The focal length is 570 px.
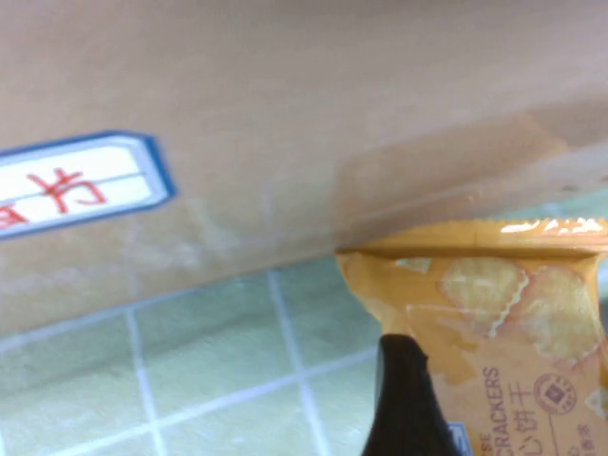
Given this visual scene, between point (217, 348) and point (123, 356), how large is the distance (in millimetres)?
31

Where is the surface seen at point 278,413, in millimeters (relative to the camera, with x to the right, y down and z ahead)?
(-7, 58, 188)

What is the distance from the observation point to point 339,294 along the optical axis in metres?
0.198

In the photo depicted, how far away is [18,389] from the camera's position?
0.191 m

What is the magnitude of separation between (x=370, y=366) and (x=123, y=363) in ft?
0.271

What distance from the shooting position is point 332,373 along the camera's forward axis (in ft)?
0.627

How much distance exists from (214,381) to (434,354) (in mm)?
81

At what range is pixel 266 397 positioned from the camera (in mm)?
190

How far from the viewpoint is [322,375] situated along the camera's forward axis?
0.627ft

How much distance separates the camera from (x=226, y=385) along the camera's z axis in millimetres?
191

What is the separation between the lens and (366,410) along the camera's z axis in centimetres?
18.8

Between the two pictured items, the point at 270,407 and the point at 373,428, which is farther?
the point at 270,407

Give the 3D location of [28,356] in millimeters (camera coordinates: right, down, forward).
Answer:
(-91, 41, 194)

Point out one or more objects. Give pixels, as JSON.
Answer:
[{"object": "orange cracker packet", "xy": [494, 314]}]

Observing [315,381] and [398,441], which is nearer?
[398,441]

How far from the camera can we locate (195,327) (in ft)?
0.641
